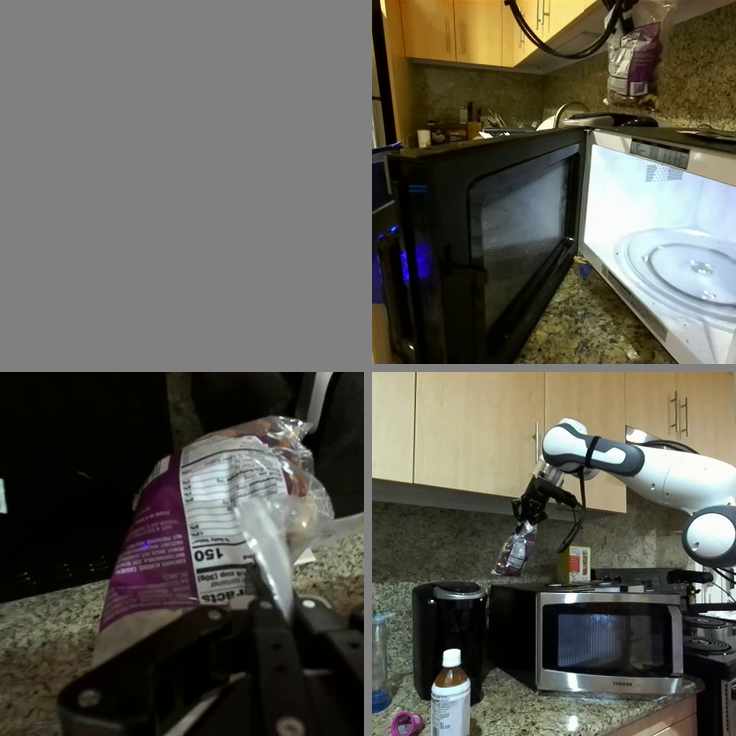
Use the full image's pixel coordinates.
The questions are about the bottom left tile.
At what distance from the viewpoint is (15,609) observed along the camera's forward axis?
495 millimetres

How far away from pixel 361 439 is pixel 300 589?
27.6 centimetres

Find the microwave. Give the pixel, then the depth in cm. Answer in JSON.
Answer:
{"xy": [77, 524], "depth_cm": 36.1}

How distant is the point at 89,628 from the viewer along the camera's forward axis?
484 mm

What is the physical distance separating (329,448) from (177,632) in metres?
0.277

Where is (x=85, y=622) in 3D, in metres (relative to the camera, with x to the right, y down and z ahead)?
(-0.125, 0.089, 0.488)

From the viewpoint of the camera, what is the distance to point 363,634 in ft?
0.331

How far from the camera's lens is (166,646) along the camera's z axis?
0.105 m

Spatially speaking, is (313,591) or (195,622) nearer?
(195,622)

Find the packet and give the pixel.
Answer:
(158, 544)

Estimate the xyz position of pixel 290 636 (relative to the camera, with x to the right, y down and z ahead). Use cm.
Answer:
(3.0, 2.3, 10.1)

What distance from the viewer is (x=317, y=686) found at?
0.090 metres

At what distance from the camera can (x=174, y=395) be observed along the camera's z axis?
1.904 ft

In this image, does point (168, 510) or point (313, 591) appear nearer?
point (168, 510)

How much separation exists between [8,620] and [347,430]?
0.446 metres

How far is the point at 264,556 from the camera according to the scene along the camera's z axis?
0.142 metres

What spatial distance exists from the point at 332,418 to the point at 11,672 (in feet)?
1.444

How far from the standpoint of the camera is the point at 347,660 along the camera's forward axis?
0.294 feet
